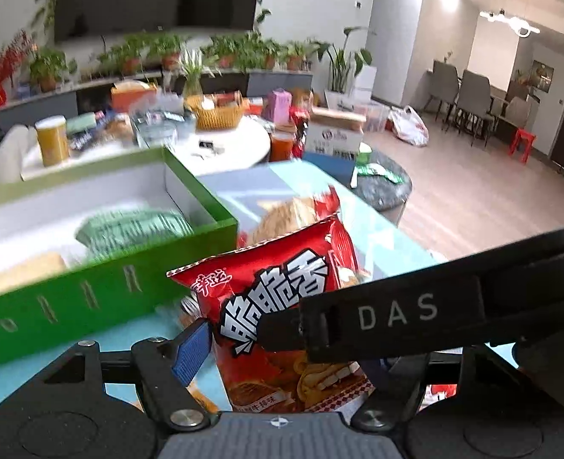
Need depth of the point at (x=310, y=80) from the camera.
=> about 273.5 cm
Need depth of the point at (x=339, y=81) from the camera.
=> about 291.1 cm
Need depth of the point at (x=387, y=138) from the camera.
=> about 269.2 cm
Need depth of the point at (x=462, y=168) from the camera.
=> about 245.9 cm
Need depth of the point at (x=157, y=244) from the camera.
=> about 21.7 cm
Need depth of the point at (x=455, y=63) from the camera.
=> about 398.2 cm
